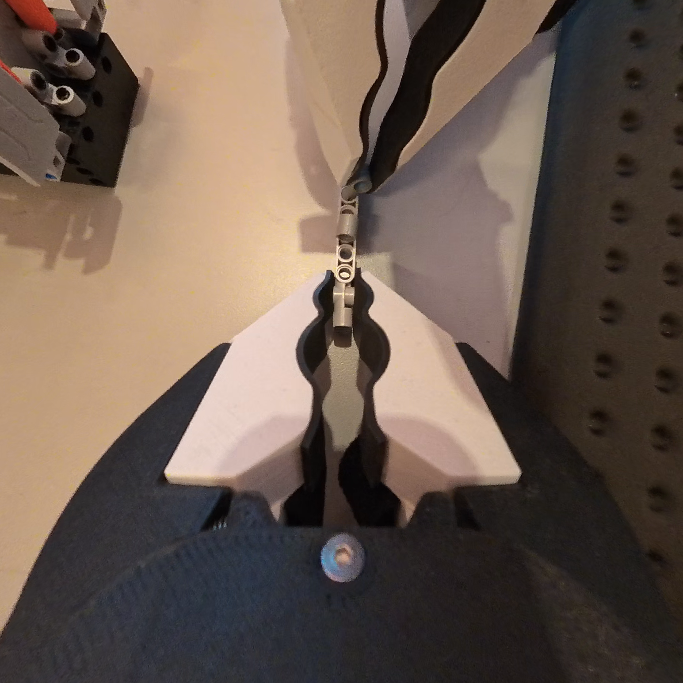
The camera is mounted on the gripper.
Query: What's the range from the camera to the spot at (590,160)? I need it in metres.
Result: 0.145 metres
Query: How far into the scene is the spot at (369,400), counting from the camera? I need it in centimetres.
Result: 7.9 centimetres
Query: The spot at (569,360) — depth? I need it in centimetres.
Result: 13.8 centimetres
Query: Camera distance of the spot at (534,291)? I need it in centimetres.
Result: 15.0 centimetres
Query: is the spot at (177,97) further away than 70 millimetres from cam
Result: Yes
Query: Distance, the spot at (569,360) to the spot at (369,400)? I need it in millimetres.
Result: 101 millimetres
